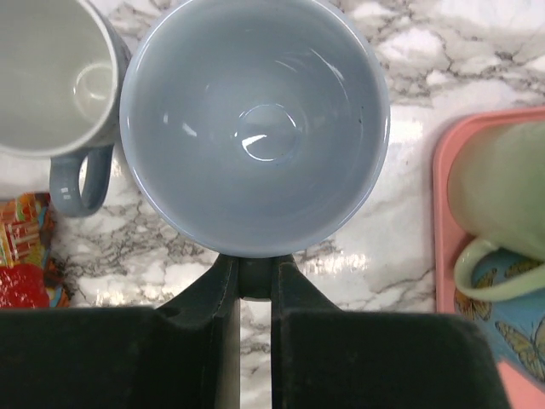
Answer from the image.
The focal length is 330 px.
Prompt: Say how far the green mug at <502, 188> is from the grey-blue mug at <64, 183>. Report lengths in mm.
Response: 236 millimetres.

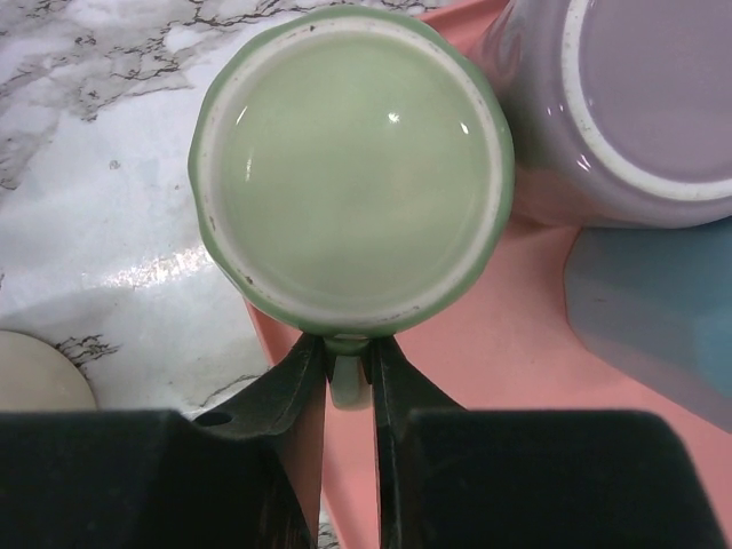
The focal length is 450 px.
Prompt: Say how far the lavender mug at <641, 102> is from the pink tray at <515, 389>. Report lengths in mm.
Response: 139 millimetres.

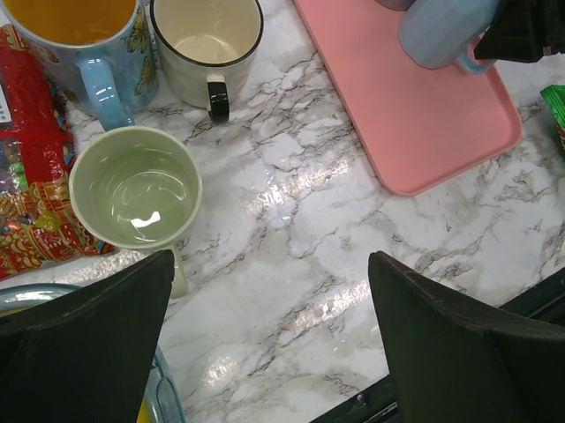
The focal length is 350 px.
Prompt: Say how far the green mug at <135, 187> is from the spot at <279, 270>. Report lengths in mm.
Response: 158 millimetres.

